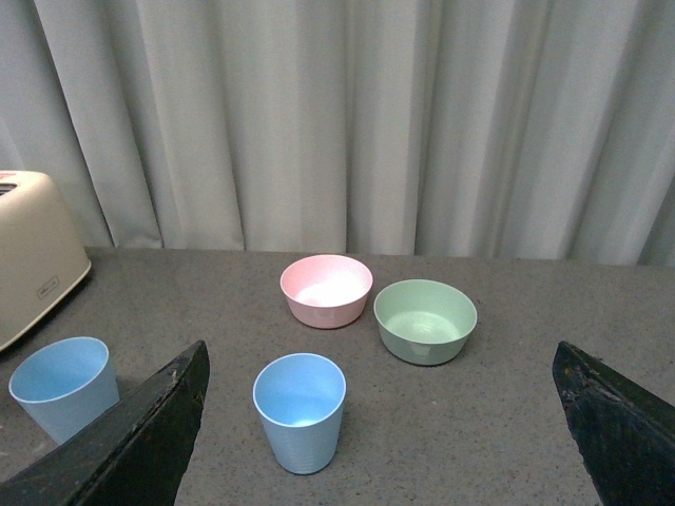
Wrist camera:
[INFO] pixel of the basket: Basket not found.
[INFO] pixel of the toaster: (32, 265)
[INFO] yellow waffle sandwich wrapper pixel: Not in the image.
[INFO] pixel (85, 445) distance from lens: 7cm.
